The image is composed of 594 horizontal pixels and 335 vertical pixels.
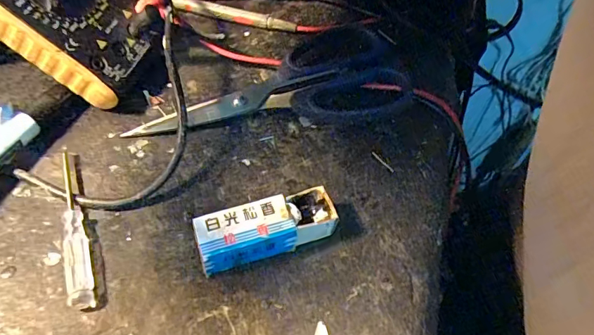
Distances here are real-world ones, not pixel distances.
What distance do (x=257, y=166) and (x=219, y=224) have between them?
56 millimetres

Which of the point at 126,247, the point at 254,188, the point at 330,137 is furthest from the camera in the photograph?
the point at 330,137

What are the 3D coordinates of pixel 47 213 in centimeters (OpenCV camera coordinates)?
(-13.1, 2.4, 22.6)

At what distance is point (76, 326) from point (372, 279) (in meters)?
0.14

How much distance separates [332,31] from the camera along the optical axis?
326mm

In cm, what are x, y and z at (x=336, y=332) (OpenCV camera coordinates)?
(1.7, 7.5, 20.5)

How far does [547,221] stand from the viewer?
27.4 cm

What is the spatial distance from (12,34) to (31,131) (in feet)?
0.18

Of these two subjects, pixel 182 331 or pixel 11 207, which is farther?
pixel 11 207

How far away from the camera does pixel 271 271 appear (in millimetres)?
219

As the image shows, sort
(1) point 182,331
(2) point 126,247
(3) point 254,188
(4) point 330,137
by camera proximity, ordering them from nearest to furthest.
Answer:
(1) point 182,331
(2) point 126,247
(3) point 254,188
(4) point 330,137

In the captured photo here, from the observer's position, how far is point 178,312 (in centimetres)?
20.3

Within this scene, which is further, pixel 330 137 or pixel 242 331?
pixel 330 137

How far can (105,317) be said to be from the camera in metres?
0.20

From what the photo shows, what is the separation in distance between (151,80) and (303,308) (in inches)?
6.84

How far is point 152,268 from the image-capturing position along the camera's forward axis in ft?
0.70

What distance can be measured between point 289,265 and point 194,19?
0.21 metres

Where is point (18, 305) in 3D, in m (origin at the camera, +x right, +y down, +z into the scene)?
(-0.127, 0.062, 0.198)

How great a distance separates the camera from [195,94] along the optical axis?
0.29m

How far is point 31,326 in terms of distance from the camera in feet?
0.63

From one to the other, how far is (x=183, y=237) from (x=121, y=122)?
9.1cm

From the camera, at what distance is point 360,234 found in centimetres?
23.4

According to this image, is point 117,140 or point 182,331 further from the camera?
point 117,140
